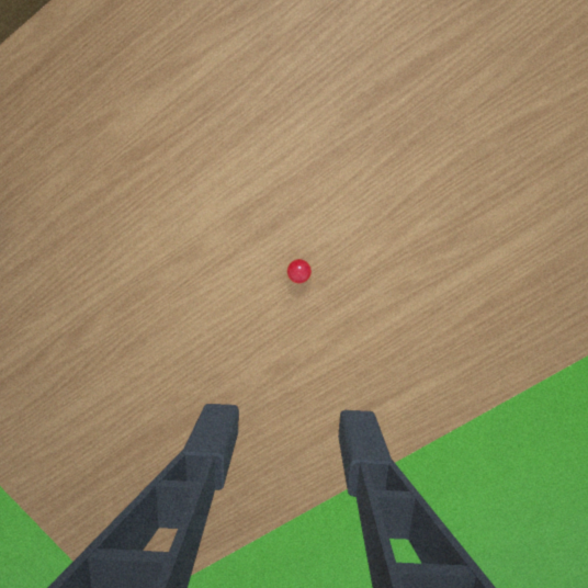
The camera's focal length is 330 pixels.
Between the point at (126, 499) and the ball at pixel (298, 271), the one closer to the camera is the ball at pixel (298, 271).
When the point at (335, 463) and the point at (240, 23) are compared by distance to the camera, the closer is the point at (240, 23).
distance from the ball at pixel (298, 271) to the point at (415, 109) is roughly twenty-three centimetres
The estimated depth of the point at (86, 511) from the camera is forty-nine centimetres.
